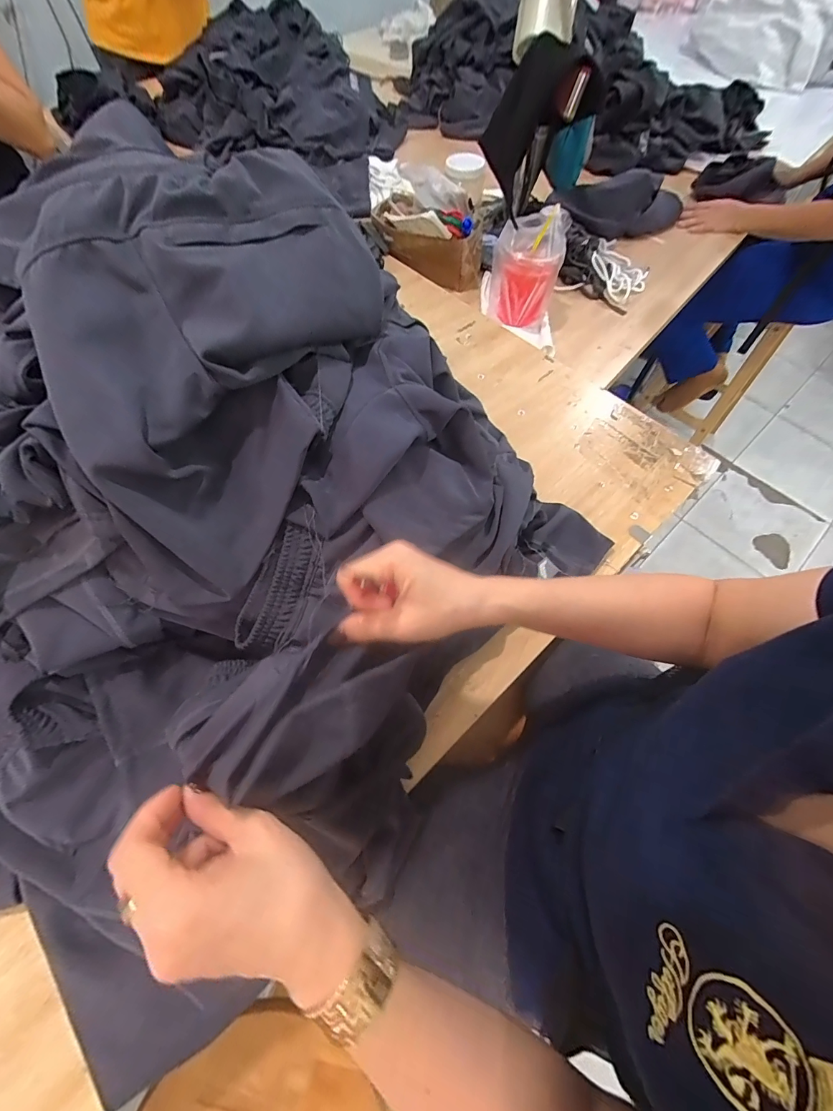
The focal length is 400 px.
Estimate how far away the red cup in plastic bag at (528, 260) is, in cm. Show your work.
Edge pixels: (544, 208), (524, 329)
Real size ≈ 24.5 cm
Apparent size = √((544 − 524)² + (329 − 208)²) = 123 px
Depth = focal length × real size ÷ apparent size = 400 × 24.5 ÷ 123 = 79.7 cm
